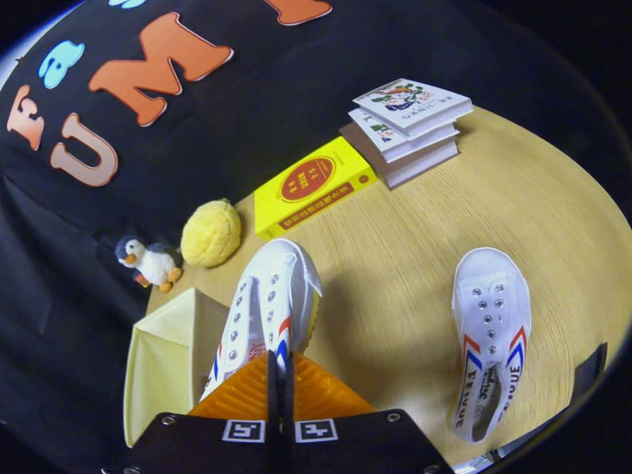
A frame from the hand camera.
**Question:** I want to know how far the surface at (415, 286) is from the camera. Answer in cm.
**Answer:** 28 centimetres

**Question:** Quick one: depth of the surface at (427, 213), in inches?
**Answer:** 14 inches

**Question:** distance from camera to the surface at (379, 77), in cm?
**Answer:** 56 centimetres

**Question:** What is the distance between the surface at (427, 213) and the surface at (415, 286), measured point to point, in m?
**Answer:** 0.13 metres

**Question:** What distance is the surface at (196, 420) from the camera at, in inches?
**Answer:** 2 inches

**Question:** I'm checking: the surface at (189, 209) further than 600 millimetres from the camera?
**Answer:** Yes

